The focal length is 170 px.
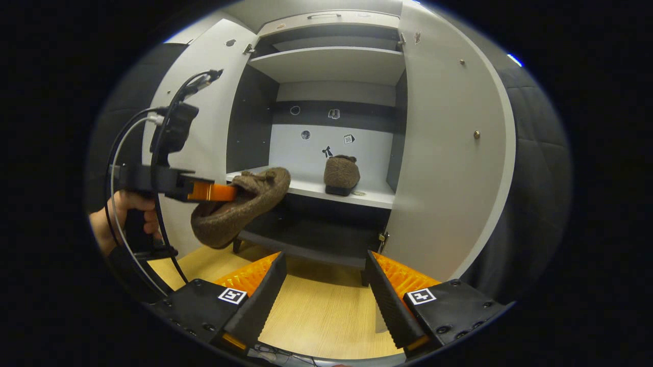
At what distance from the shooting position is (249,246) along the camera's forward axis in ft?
1.741

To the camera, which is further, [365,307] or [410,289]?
[365,307]

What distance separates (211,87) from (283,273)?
19.05 inches

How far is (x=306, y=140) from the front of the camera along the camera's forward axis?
0.617 metres

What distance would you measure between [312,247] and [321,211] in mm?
235

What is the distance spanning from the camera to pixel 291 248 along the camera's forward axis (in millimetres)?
406

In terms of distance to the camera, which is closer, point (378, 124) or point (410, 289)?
point (410, 289)

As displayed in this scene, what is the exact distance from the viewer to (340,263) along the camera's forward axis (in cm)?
36.8

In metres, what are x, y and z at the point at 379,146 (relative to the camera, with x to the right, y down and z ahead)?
(0.197, -0.172, 0.570)

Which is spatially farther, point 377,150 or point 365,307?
point 377,150

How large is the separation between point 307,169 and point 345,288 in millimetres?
506

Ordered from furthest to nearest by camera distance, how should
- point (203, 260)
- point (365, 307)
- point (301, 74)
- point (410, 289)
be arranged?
point (301, 74)
point (203, 260)
point (365, 307)
point (410, 289)

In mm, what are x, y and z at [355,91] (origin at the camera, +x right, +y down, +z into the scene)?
(113, -426, 530)

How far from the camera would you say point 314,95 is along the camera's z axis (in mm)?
564

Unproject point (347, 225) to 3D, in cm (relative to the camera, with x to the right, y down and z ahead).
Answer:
(7.4, 15.9, 58.7)

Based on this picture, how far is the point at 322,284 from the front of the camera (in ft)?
1.345

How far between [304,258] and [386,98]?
2.220 feet

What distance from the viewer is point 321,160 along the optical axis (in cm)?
62.6

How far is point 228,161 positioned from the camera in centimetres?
42.6

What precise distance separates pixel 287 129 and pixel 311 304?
0.700 m

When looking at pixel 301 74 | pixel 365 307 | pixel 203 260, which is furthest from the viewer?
pixel 301 74

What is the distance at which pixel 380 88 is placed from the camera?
0.506m

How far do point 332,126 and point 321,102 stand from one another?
0.124 metres
